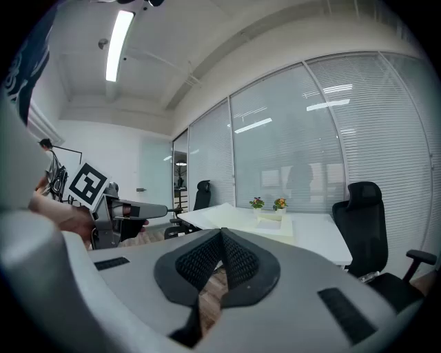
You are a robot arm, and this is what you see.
Comparing how far point (213, 260) and point (130, 155) are from the camera, the nearer is point (213, 260).
From where the picture was taken, point (260, 159) is about 3.4 ft away.
The camera sees point (162, 107) at a depth of 8.2 ft.
Measured from the camera, point (187, 108) is 7.2 ft away.
From the lens, point (145, 127) is about 7.2 ft away.
Point (278, 181) is at a depth of 3.0 ft.
